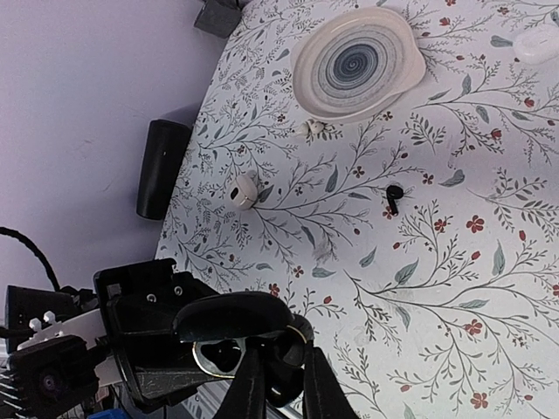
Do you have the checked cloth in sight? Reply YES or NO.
NO

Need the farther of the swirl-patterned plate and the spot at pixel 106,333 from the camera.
swirl-patterned plate

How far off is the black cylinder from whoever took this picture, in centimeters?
58.8

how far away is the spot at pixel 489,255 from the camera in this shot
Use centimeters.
22.3

